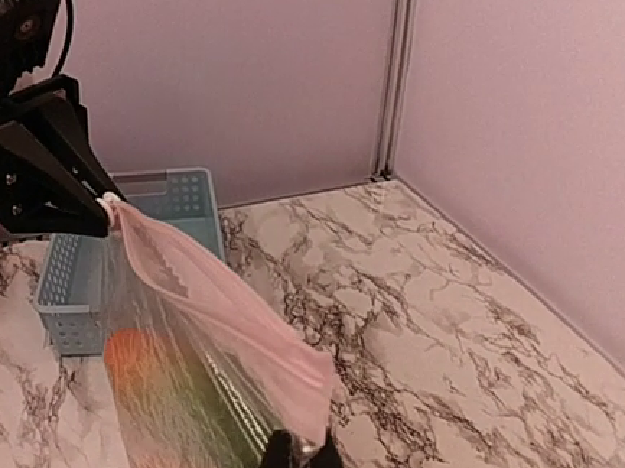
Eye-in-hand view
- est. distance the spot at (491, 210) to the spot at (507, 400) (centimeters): 33.3
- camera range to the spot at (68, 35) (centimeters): 54.1
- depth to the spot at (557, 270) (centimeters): 64.3
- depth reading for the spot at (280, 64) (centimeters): 79.1
